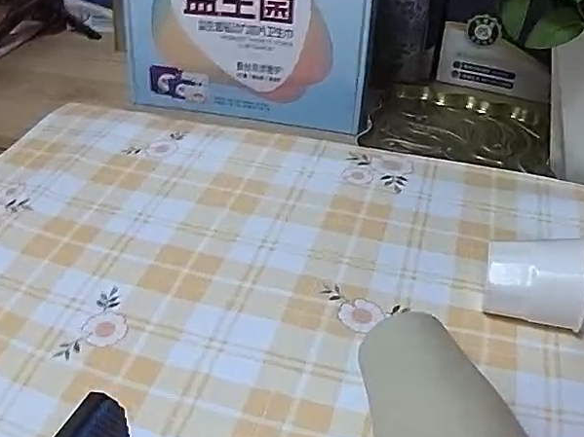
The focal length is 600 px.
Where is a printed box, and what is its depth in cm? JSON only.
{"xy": [252, 27], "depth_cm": 59.2}
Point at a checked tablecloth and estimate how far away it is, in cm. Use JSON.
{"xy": [213, 256], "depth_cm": 42.5}
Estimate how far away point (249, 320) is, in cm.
37.9
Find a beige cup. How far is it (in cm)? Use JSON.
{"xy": [445, 423], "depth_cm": 25.3}
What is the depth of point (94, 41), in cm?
82.0
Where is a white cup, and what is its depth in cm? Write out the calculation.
Location: (537, 280)
Opposite edges: (534, 324), (544, 239)
Apparent span = √((544 - 534)² + (324 - 239)²) = 86 px
Actual span ≈ 5.5 cm
Depth = focal length × actual span / apparent span = 600 × 5.5 / 86 = 38.4 cm
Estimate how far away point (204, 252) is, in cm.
42.7
